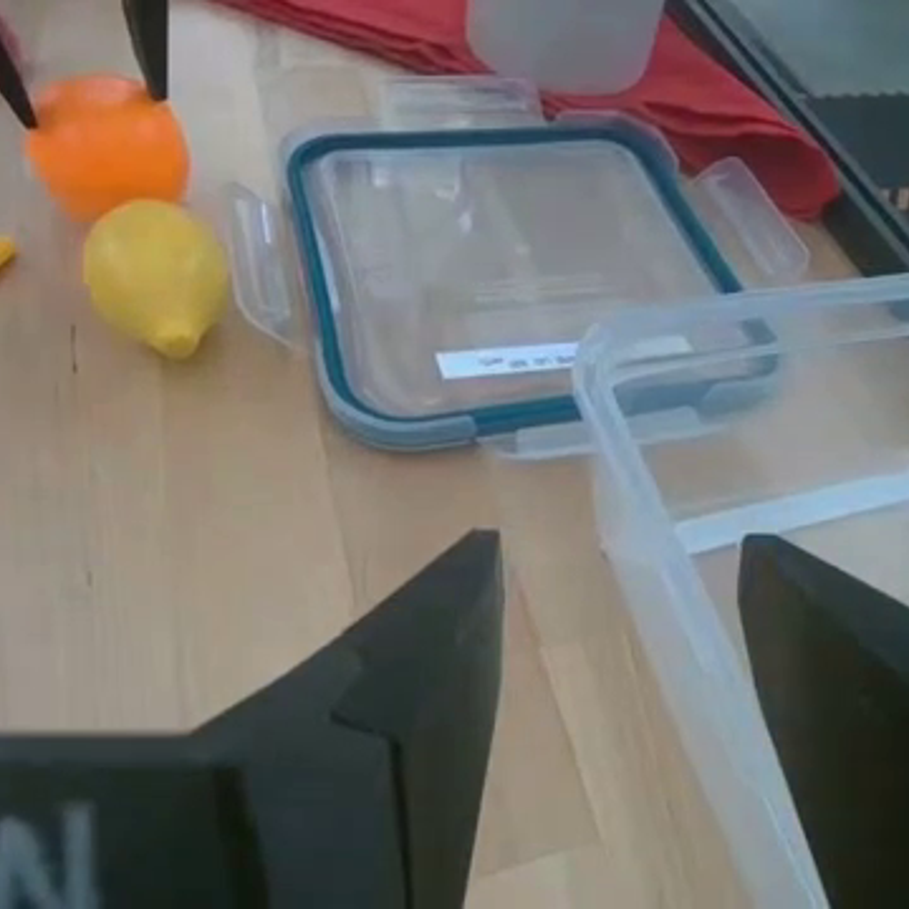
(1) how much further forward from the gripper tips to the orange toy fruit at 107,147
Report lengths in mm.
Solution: Around 206 millimetres
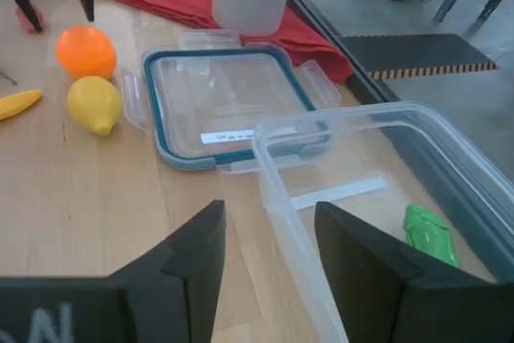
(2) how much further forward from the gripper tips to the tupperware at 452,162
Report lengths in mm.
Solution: Around 136 millimetres
